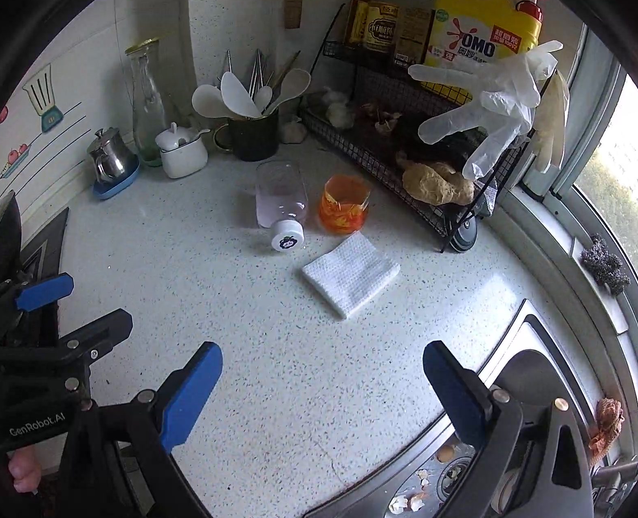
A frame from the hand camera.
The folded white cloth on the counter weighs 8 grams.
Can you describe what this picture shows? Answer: A kitchen counter with a folded white cloth, a clear bottle lying down, an orange cup, utensils in a dark mug and a wire rack, with black and blue grippers in the foreground.
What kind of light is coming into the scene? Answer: Daylight from the window
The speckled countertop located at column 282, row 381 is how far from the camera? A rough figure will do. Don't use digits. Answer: twenty-two centimetres
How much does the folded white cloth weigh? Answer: 8 grams
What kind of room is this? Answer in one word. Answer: Kitchen
